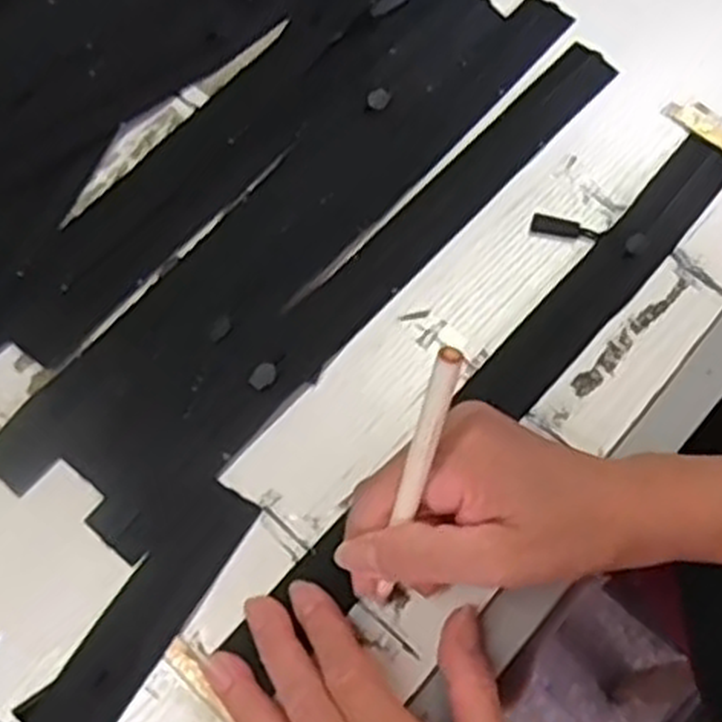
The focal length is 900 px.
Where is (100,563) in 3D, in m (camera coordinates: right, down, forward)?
(-0.114, 0.089, 0.394)

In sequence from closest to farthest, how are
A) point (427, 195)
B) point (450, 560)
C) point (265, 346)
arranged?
point (450, 560) < point (265, 346) < point (427, 195)

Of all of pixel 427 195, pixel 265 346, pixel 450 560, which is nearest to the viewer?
pixel 450 560

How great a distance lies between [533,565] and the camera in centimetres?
33.8

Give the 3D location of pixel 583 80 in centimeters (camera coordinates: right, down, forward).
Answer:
(12.0, -15.2, 48.8)

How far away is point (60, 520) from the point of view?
40.1 cm

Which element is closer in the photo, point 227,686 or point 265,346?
point 227,686

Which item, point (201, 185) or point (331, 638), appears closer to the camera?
point (331, 638)

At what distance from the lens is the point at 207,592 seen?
390 mm

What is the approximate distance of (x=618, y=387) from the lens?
0.420 meters

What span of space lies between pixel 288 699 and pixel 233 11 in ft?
1.131

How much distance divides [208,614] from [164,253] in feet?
0.580

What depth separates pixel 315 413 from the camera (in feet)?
1.370

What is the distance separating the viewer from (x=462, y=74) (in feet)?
1.586

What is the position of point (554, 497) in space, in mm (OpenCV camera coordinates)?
(73, 52, 341)

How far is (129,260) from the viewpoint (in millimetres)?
447

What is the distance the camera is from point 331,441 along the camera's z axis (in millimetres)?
414

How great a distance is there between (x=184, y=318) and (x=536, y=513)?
7.31 inches

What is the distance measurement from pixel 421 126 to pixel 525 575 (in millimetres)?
243

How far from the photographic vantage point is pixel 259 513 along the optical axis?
0.402 metres

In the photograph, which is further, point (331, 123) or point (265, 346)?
point (331, 123)

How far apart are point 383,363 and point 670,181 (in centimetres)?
17.6

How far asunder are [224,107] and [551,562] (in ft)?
0.958
